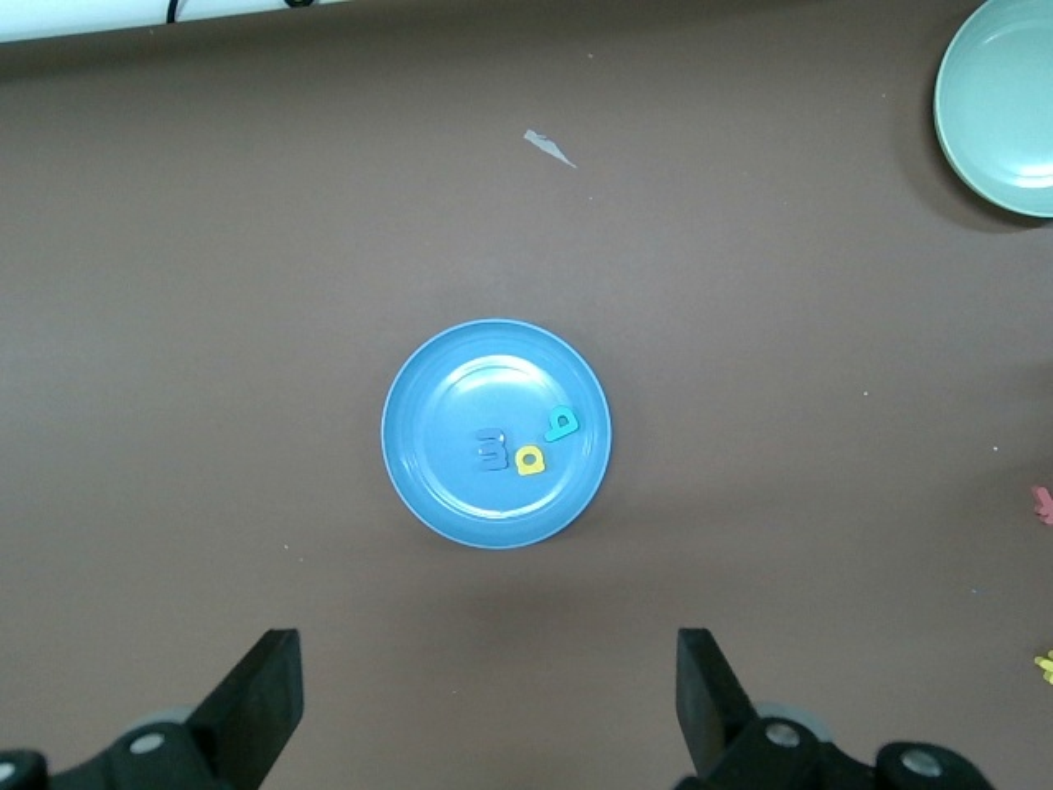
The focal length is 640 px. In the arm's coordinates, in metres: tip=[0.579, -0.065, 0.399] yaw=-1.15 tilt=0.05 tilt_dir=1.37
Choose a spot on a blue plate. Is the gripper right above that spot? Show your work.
Blue plate: pixel (431, 494)
Going straight down, the gripper lands at: (540, 447)
Gap right in the image ≈ -0.095 m
Gap up in the image ≈ -0.039 m
Image right, in the arm's axes = (cos(yaw), sin(yaw)) = (cos(-1.15), sin(-1.15)) = (0.408, -0.913)
Image up, in the arm's axes = (-sin(yaw), cos(yaw)) = (0.913, 0.408)
Move = gap right × image right + gap up × image up = -0.095 × (0.408, -0.913) + (-0.039) × (0.913, 0.408) = (-0.074, 0.071) m
Target = tip + move = (0.579, -0.065) + (-0.074, 0.071) = (0.505, 0.006) m
Length of the move = √((-0.074)² + 0.071²) = 0.103 m
Lined up (within 0.02 m)? 0.103 ≥ 0.02, so no
